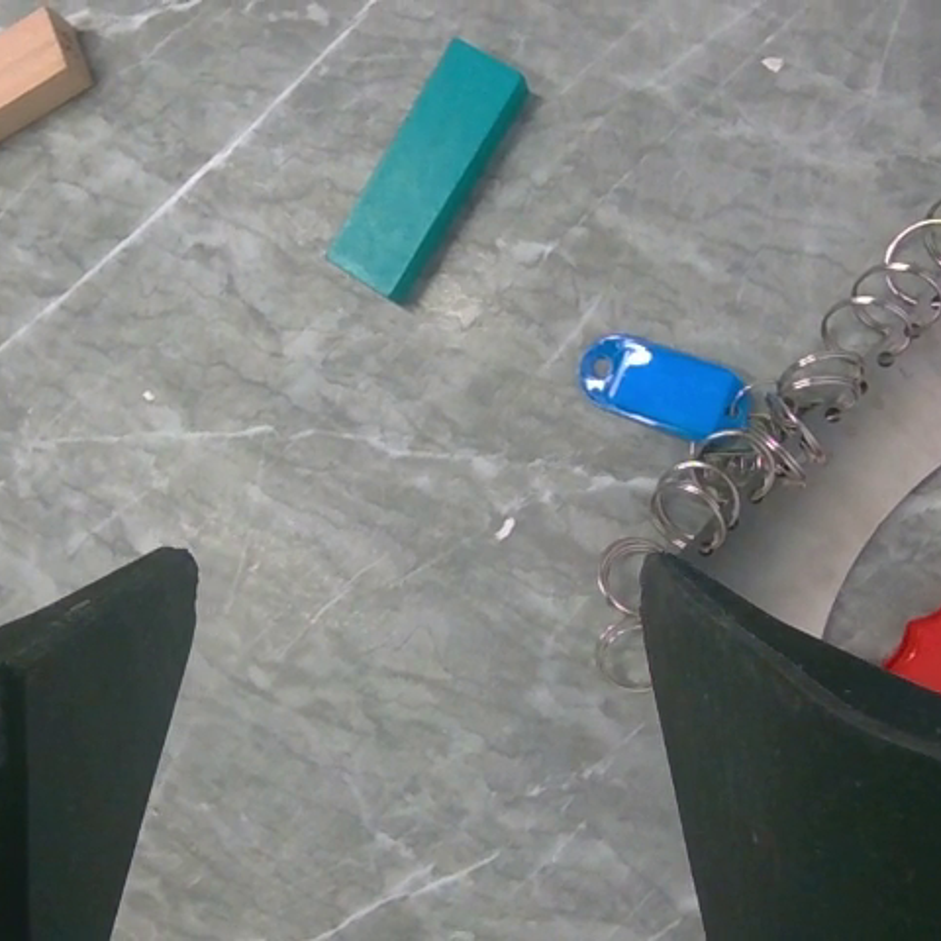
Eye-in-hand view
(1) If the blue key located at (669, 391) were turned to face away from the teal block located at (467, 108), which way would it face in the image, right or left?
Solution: right
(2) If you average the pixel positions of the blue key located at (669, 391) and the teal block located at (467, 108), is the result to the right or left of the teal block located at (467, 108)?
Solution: right
